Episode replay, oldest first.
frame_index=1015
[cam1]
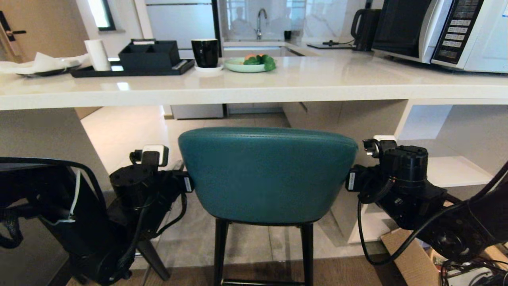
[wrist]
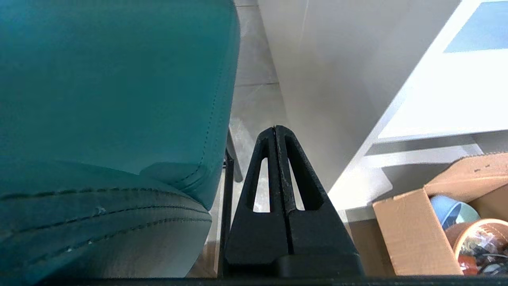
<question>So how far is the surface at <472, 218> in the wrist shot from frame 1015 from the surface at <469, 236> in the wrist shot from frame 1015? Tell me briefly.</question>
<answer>They're about 6.6 centimetres apart.</answer>
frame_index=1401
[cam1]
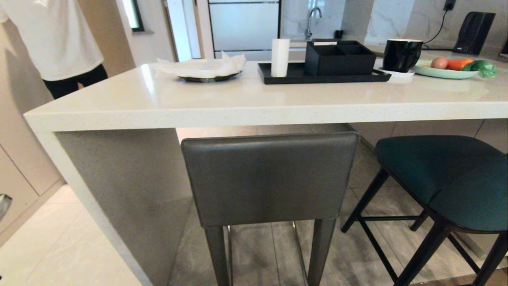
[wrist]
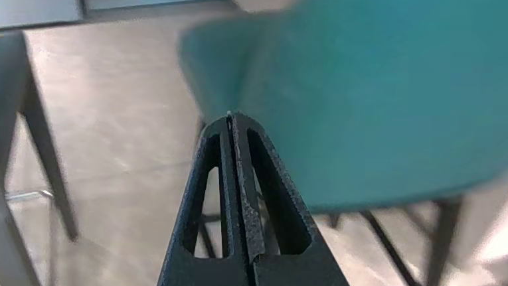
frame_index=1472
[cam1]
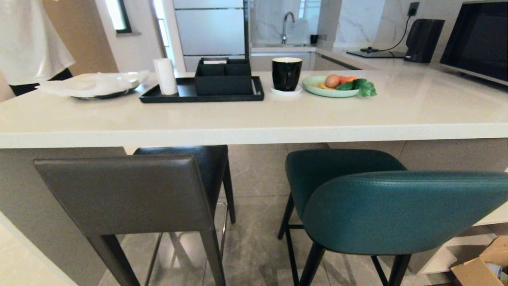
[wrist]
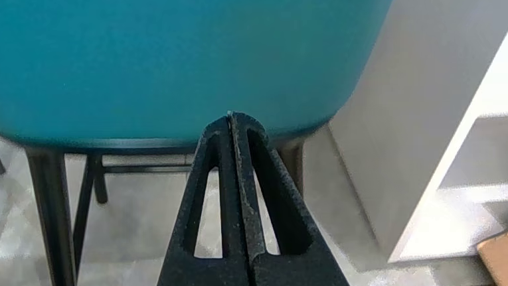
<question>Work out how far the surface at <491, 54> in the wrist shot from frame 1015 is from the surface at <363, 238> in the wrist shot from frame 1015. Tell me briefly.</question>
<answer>About 50.9 centimetres.</answer>
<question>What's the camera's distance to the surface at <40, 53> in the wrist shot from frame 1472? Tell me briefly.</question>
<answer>27.4 centimetres.</answer>
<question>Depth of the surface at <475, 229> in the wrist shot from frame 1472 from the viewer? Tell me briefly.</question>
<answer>Close to 88.6 centimetres.</answer>
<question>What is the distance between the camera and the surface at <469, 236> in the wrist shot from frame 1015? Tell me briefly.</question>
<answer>It's roughly 53.3 centimetres from the lens.</answer>
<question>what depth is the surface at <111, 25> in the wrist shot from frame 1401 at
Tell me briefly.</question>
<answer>206.8 centimetres or so.</answer>
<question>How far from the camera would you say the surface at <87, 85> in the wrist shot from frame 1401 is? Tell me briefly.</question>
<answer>Close to 164.3 centimetres.</answer>
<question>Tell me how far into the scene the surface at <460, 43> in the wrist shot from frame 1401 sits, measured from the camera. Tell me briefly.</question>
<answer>Looks like 32.8 centimetres.</answer>
